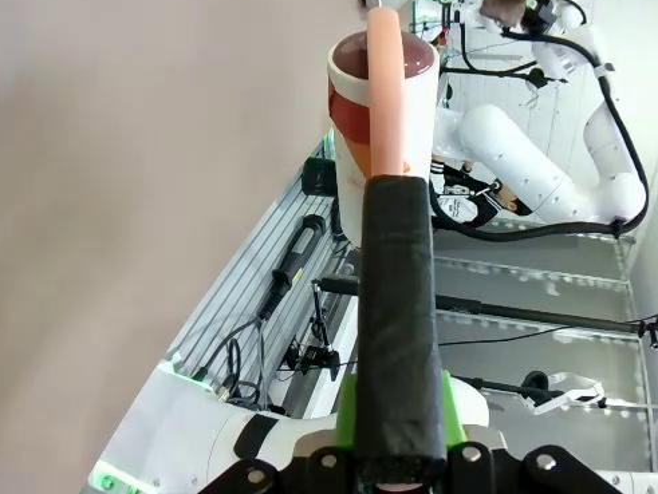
[request] For this image, determine the depth of the lint roller at (383, 91). Reply in plain English.
[reply] Its depth is about 15.9 cm.
[request] Guess how far point (613, 313) is from the lens. Reply in plain English.
[reply] About 344.8 cm from the camera.
[request] Is it point (27, 323) or point (290, 340) that's farther from the camera? Reply in plain English.
[reply] Looks like point (290, 340).
[request] Out of point (156, 4) and point (70, 20), which one is the farther away? Reply in plain English.
[reply] Point (156, 4) sits farther back.
[request] How far back from the lens is point (102, 30)? Reply in plain English.
[reply] Looks like 24.3 cm.
[request] Quick one: depth of point (51, 303)? Reply in plain English.
[reply] It's roughly 24.3 cm from the lens.
[request] Distance between the lint roller at (383, 91) and point (102, 30) please
Reply in plain English.
[reply] Looks like 18.8 cm.
